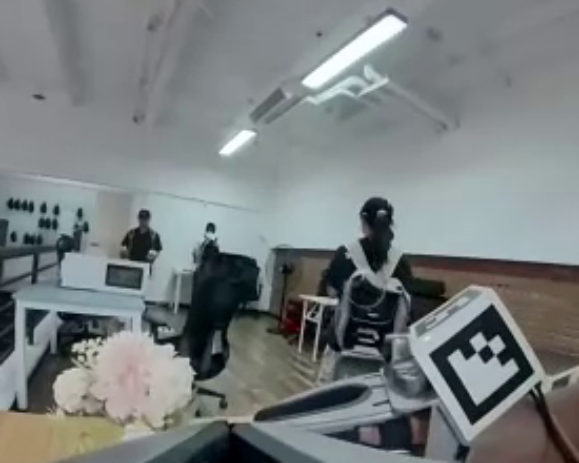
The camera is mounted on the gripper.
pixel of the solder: Solder not visible.
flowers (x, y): (125, 377)
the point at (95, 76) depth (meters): 4.02
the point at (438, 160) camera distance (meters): 3.47
